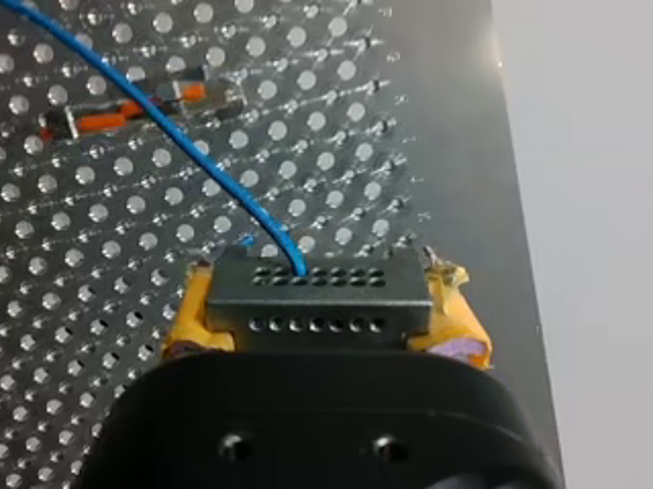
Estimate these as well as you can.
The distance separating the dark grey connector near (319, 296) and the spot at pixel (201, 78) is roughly 20.9 cm.
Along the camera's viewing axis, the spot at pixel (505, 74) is 31.5 cm out.
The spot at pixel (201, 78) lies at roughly 29.8 cm from the camera.
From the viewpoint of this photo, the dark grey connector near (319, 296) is 12.0 cm away.
